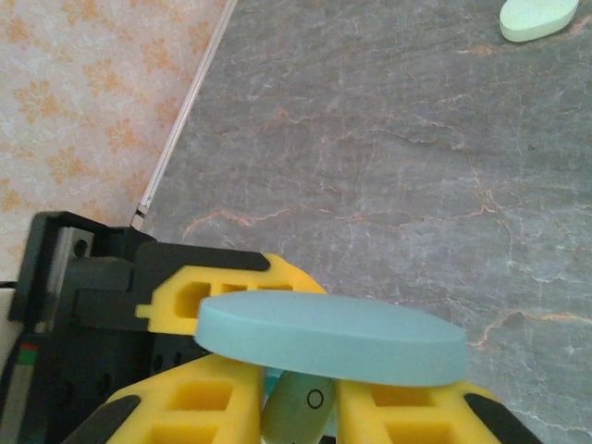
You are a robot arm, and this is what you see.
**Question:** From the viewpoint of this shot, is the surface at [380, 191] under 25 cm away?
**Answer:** no

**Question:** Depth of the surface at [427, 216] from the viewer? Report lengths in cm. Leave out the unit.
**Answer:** 35.9

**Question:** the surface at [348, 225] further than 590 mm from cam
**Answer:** no

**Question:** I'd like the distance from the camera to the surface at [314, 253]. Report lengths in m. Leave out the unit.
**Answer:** 0.414

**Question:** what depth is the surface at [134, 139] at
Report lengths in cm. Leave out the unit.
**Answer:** 61.0

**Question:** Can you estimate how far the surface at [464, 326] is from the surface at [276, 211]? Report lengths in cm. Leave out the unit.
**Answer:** 24.3

